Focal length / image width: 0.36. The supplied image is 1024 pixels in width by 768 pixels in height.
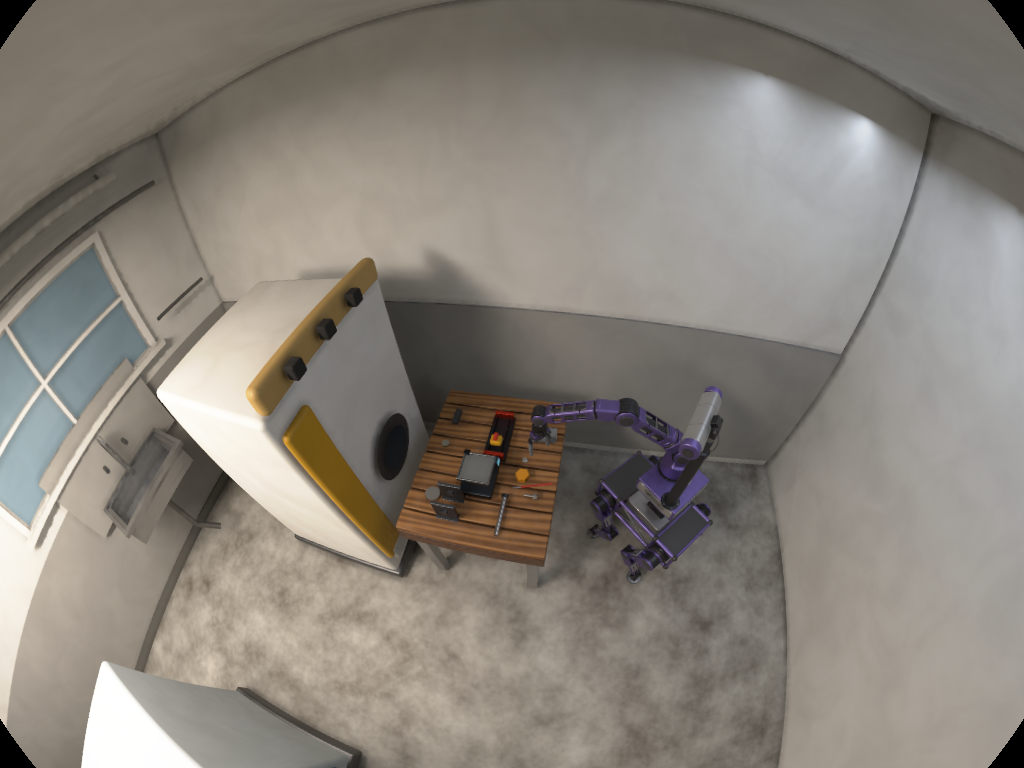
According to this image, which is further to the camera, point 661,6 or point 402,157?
point 402,157

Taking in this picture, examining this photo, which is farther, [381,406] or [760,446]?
[760,446]

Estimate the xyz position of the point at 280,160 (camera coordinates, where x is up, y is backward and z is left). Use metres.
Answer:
(1.230, -1.487, 1.274)

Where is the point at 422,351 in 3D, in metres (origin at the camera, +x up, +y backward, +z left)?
(0.210, -2.333, 0.579)

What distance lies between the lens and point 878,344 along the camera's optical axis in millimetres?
1288

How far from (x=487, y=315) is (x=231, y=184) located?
1.896 metres

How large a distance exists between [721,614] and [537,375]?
1.993m

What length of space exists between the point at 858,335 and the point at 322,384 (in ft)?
9.079

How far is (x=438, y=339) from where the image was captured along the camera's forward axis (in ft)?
7.313

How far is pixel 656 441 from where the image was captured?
1409mm

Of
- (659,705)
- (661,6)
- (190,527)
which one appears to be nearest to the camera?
(661,6)

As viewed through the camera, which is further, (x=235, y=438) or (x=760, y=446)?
(x=760, y=446)

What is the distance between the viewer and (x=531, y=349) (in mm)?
2139

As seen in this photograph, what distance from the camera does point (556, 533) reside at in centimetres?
229.4

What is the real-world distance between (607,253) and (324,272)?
1665 millimetres

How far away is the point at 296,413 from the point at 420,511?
77.9cm

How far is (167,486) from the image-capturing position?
1578 millimetres

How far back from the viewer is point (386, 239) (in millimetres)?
1791

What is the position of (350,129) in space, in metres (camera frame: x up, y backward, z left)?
(1.217, -1.353, 0.773)

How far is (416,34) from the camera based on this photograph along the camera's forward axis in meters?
1.001

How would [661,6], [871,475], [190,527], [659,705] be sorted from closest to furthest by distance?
[661,6]
[871,475]
[659,705]
[190,527]

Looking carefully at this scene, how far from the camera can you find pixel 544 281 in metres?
1.813

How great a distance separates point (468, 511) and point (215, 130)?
2.660 m
